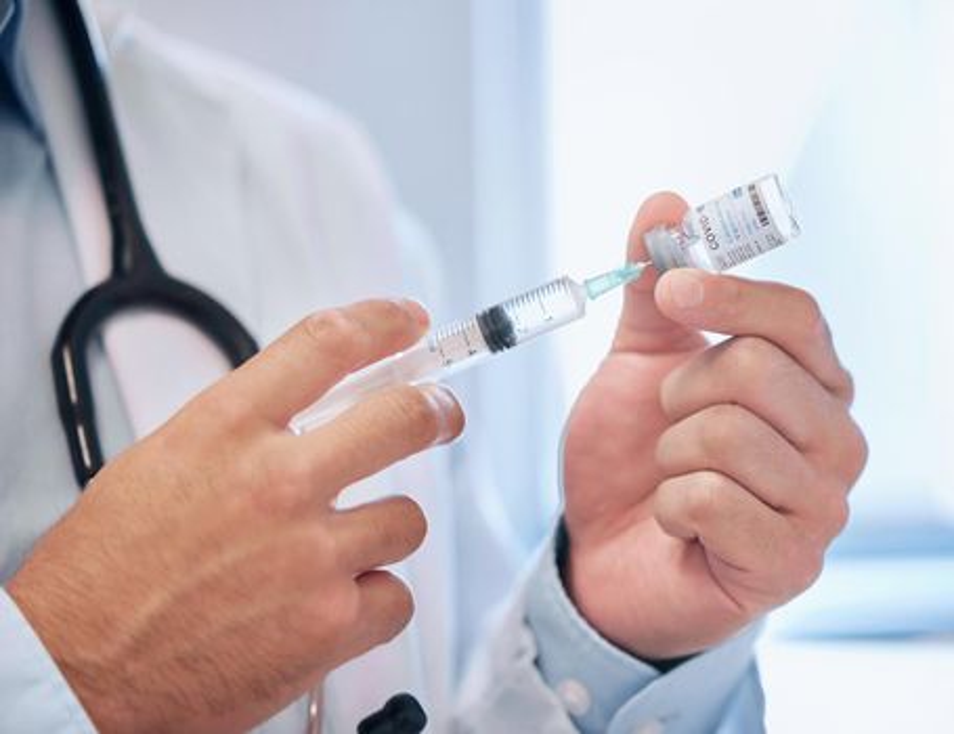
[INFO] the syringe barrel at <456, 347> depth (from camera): 36.4 centimetres
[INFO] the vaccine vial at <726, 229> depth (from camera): 34.1 centimetres
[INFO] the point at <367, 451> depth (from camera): 32.8 centimetres
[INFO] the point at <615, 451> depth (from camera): 40.1 centimetres
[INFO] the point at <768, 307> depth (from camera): 34.6 centimetres
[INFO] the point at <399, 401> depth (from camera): 33.5 centimetres
